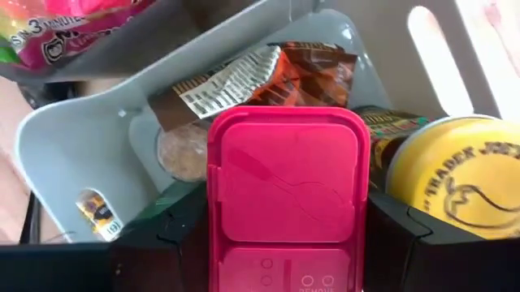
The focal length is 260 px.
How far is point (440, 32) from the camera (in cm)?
17.6
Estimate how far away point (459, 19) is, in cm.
17.4
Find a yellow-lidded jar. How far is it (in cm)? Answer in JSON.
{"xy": [455, 174], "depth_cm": 7.6}
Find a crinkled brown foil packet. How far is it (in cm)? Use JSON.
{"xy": [268, 72], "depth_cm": 14.1}
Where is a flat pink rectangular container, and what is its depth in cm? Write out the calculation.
Location: (283, 195)
Endpoints: (208, 199), (366, 199)
Size in the image = 366 - 208 = 158 px
Actual size ≈ 4.7 cm
Depth = focal length * actual size / size in the image = 260 * 4.7 / 158 = 7.7 cm
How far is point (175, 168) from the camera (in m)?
0.136
